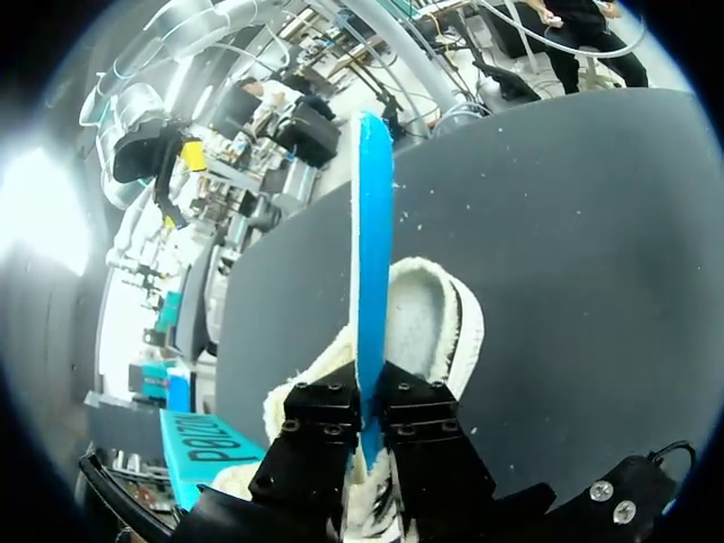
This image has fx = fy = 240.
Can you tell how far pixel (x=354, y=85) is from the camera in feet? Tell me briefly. 7.8 ft.
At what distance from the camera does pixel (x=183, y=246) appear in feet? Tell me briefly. I'd say 10.0 ft.
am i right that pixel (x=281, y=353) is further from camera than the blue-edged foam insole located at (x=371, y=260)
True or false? True
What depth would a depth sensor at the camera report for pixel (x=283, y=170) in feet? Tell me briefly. Pixel (x=283, y=170) sits about 5.9 ft away.
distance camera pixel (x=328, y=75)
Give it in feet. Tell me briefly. 8.6 ft.
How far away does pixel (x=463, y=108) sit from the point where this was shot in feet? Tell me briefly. Roughly 2.4 ft from the viewpoint.
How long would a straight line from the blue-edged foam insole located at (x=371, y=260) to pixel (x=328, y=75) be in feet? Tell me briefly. Looks like 13.3 ft.
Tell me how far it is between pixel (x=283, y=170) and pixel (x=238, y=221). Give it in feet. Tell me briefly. I get 4.6 ft.
